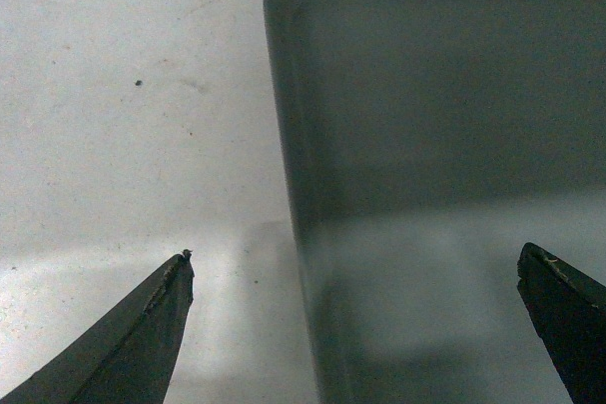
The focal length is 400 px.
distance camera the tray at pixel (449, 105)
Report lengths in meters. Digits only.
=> 0.153
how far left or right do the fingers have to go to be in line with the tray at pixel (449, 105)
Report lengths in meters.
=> right: 0.043
